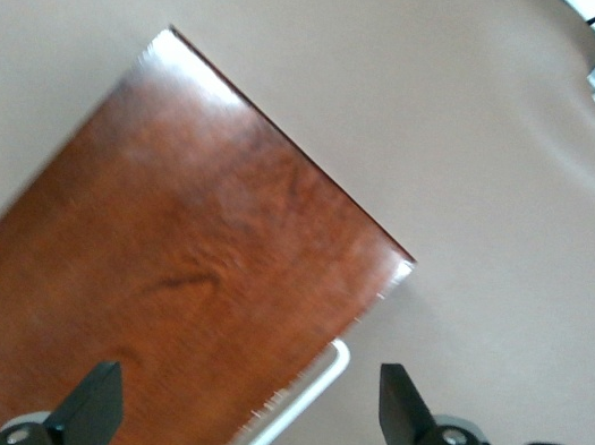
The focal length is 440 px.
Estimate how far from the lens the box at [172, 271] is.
0.333 meters

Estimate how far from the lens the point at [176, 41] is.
0.325 meters

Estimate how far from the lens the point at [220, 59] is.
0.535 meters

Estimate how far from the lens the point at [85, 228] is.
0.332 meters

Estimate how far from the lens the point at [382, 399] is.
0.149 meters

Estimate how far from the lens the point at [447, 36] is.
0.533 meters

